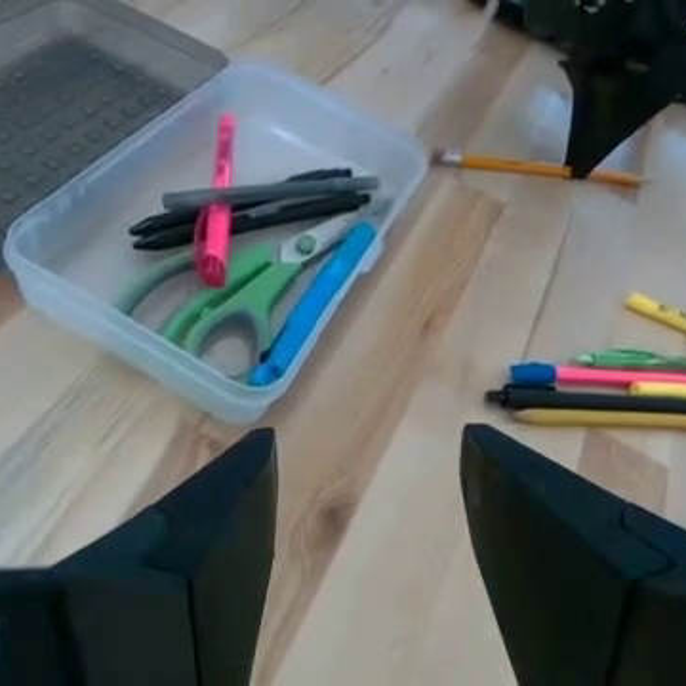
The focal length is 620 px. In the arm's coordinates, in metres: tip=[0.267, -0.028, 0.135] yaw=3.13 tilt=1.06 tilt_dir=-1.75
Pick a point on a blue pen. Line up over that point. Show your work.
Blue pen: at (317, 300)
Spot straight below the gripper: (232, 653)
Offset right in the image ≈ 0.022 m
Offset up in the image ≈ 0.151 m
Image right, in the arm's axes = (cos(yaw), sin(yaw)) = (cos(3.13), sin(3.13)) = (-1.000, 0.012)
Image up, in the arm's axes = (-sin(yaw), cos(yaw)) = (-0.012, -1.000)
Move = offset right · image right + offset up · image up = 0.022 · (-1.000, 0.012) + 0.151 · (-0.012, -1.000) = (-0.024, -0.151) m
New position = tip + move = (0.267, -0.028) + (-0.024, -0.151) = (0.243, -0.179) m
Distance to move = √((-0.024)² + (-0.151)²) = 0.153 m
Already lined up (within 0.02 m)? 0.153 ≥ 0.02, so no
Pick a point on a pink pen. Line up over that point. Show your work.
Pink pen: at (220, 178)
Spot straight below the gripper: (232, 653)
Offset right in the image ≈ -0.033 m
Offset up in the image ≈ 0.226 m
Image right, in the arm's axes = (cos(yaw), sin(yaw)) = (cos(3.13), sin(3.13)) = (-1.000, 0.012)
Image up, in the arm's axes = (-sin(yaw), cos(yaw)) = (-0.012, -1.000)
Move = offset right · image right + offset up · image up = -0.033 · (-1.000, 0.012) + 0.226 · (-0.012, -1.000) = (0.030, -0.226) m
New position = tip + move = (0.267, -0.028) + (0.030, -0.226) = (0.297, -0.254) m
Distance to move = √(0.030² + (-0.226)²) = 0.228 m
Already lined up (within 0.02 m)? 0.228 ≥ 0.02, so no
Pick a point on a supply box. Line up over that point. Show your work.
Supply box: at (206, 248)
Spot straight below the gripper: (232, 653)
Offset right in the image ≈ -0.033 m
Offset up in the image ≈ 0.169 m
Image right, in the arm's axes = (cos(yaw), sin(yaw)) = (cos(3.13), sin(3.13)) = (-1.000, 0.012)
Image up, in the arm's axes = (-sin(yaw), cos(yaw)) = (-0.012, -1.000)
Move = offset right · image right + offset up · image up = -0.033 · (-1.000, 0.012) + 0.169 · (-0.012, -1.000) = (0.031, -0.169) m
New position = tip + move = (0.267, -0.028) + (0.031, -0.169) = (0.298, -0.197) m
Distance to move = √(0.031² + (-0.169)²) = 0.172 m
Already lined up (within 0.02 m)? 0.172 ≥ 0.02, so no
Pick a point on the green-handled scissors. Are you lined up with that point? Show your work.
Green-handled scissors: at (218, 305)
Spot straight below the gripper: (232, 653)
Offset right in the image ≈ -0.023 m
Offset up in the image ≈ 0.147 m
Image right, in the arm's axes = (cos(yaw), sin(yaw)) = (cos(3.13), sin(3.13)) = (-1.000, 0.012)
Image up, in the arm's axes = (-sin(yaw), cos(yaw)) = (-0.012, -1.000)
Move = offset right · image right + offset up · image up = -0.023 · (-1.000, 0.012) + 0.147 · (-0.012, -1.000) = (0.021, -0.147) m
New position = tip + move = (0.267, -0.028) + (0.021, -0.147) = (0.288, -0.175) m
Distance to move = √(0.021² + (-0.147)²) = 0.148 m
Lined up (within 0.02 m)? 0.148 ≥ 0.02, so no
